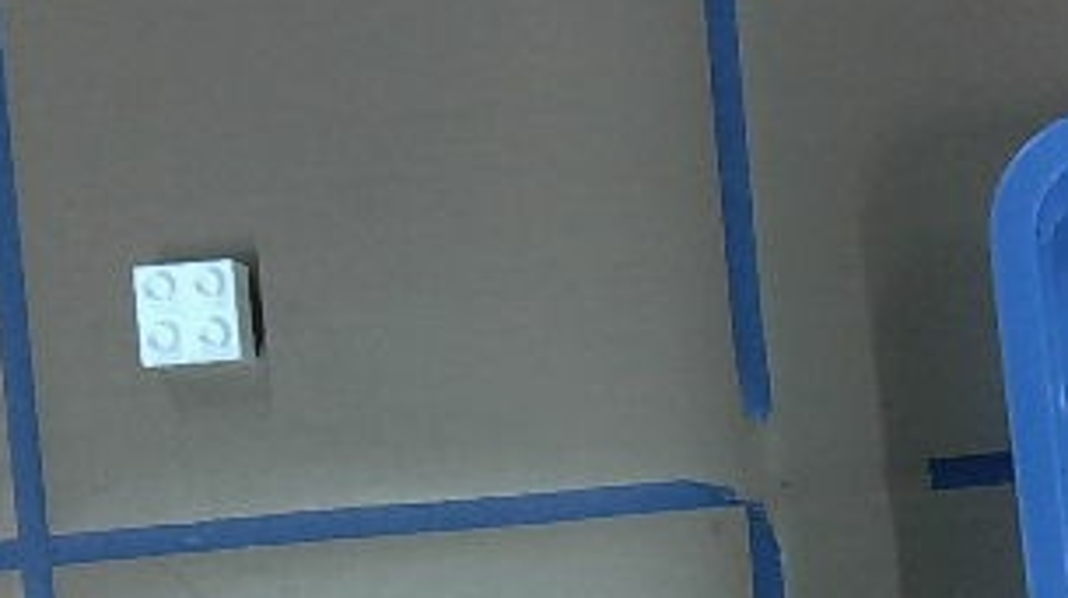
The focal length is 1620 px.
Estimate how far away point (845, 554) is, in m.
0.544
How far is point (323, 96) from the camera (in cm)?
54.2
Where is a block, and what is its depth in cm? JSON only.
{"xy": [190, 305], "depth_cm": 53.5}
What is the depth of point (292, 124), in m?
0.543
